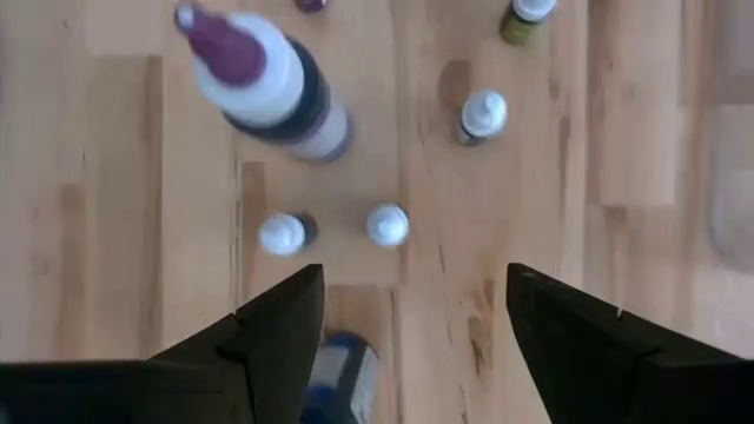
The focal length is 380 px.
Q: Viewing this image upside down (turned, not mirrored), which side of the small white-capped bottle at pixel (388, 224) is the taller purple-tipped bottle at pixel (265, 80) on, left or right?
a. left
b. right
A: b
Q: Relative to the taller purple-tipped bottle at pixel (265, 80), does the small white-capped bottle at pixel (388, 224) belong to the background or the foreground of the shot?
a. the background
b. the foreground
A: a
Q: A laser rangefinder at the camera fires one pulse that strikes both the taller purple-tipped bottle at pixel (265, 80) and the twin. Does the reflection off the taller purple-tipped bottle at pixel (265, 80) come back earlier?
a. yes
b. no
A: a
